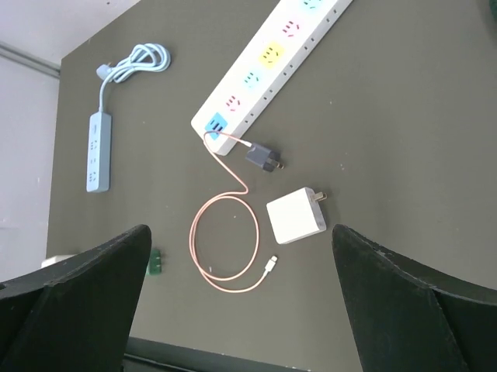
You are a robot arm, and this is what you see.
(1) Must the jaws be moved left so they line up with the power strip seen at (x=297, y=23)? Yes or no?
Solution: No.
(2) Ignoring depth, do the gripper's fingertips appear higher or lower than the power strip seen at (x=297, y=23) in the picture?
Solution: The gripper's fingertips are lower in the picture.
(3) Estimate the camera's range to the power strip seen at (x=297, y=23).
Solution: By my estimate, the power strip seen at (x=297, y=23) is 396 mm from the camera.
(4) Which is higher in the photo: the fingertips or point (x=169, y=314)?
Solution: In the photo, the fingertips appear higher than point (x=169, y=314).
